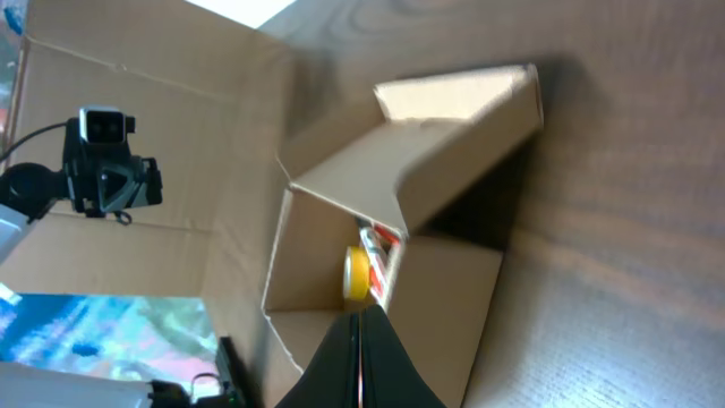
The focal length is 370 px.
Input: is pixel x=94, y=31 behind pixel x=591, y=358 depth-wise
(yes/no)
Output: yes
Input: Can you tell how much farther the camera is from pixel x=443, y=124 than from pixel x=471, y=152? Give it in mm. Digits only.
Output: 106
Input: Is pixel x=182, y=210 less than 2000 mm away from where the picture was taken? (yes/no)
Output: yes
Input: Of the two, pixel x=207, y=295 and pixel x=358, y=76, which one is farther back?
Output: pixel x=207, y=295
